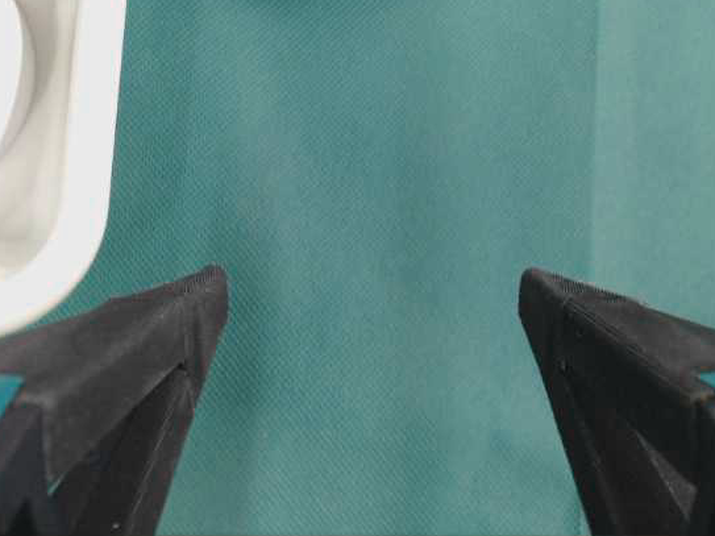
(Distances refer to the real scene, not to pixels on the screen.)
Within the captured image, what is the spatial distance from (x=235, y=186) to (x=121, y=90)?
41 mm

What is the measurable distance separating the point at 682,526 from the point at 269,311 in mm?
129

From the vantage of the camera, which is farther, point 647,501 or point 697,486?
point 647,501

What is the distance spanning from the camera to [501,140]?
238mm

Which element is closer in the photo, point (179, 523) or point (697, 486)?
point (697, 486)

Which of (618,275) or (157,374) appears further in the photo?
(618,275)

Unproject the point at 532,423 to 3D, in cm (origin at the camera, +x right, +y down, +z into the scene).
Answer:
(4.8, 4.2, 22.8)

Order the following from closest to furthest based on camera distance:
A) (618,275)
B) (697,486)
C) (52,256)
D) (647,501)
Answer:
(697,486)
(647,501)
(52,256)
(618,275)

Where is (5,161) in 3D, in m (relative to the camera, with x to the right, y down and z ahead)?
(-0.094, -0.029, 0.223)

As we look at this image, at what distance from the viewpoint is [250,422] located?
221 mm

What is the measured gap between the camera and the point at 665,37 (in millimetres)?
247

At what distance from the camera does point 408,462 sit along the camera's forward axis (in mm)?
224

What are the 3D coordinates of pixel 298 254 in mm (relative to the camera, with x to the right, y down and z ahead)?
(-16, -4, 228)

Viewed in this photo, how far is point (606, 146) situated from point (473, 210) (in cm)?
4.4

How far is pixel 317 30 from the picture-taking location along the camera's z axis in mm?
237

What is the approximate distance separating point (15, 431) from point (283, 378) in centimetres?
13.4

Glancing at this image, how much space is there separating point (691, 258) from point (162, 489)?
168 mm

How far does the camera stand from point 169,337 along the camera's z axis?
0.440ft

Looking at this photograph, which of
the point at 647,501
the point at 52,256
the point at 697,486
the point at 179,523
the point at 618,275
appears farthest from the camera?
the point at 618,275

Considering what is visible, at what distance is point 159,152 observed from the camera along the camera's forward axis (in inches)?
8.97

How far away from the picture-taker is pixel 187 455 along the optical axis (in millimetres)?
218

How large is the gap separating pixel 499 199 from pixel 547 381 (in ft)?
0.31

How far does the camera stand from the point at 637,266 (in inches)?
9.33
